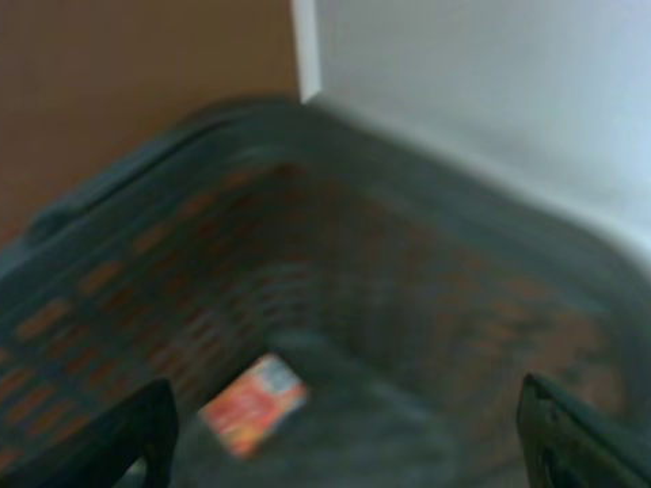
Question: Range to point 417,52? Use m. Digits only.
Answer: 0.501

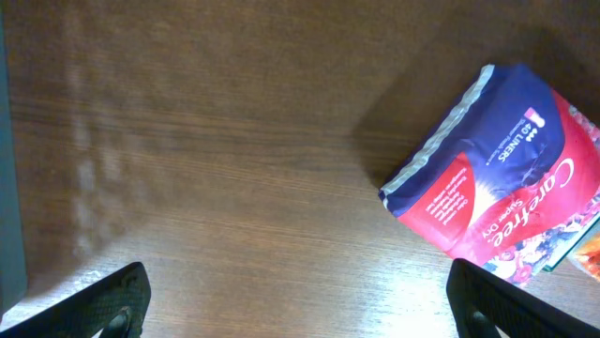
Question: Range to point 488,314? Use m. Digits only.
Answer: 0.077

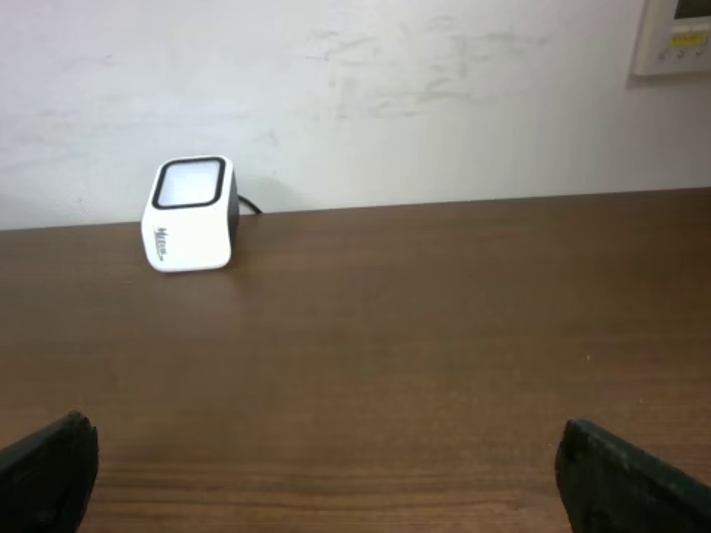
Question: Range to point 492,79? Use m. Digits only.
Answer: 0.563

